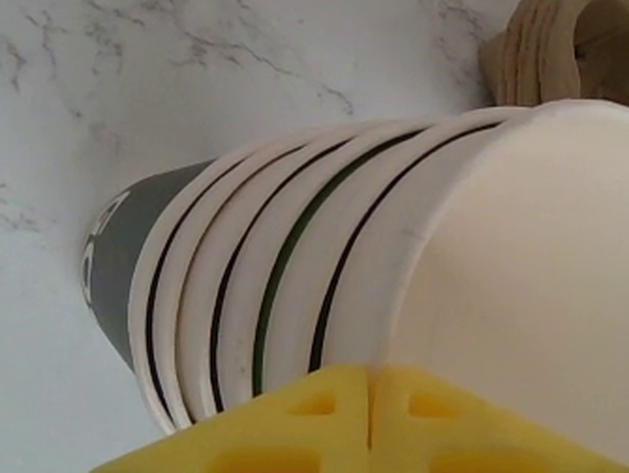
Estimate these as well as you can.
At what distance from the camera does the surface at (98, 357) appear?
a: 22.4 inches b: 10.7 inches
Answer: b
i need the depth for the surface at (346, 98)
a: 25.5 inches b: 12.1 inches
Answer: b
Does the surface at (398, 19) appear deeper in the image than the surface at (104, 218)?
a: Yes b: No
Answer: a
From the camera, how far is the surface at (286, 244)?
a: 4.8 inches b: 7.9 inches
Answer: a
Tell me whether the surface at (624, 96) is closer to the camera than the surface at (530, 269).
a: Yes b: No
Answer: b
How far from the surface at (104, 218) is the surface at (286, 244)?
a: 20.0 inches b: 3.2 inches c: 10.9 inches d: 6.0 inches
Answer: d
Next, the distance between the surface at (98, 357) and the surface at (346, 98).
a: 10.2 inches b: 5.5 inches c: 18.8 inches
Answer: b
